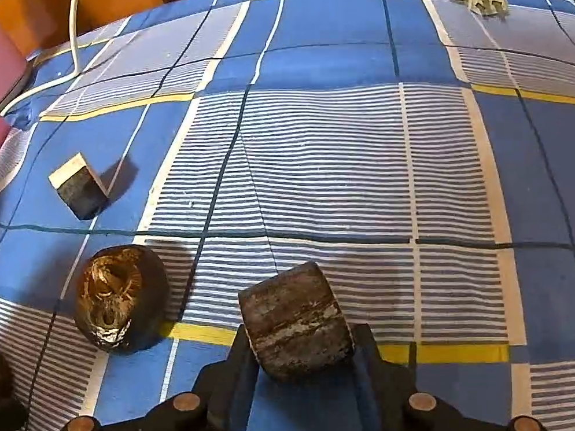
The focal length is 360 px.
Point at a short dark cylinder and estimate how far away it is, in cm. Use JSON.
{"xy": [297, 328], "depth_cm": 10.0}
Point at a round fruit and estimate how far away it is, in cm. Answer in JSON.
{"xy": [120, 299], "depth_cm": 12.4}
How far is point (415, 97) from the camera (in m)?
0.186
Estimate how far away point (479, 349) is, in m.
0.115
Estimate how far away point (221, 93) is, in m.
0.217
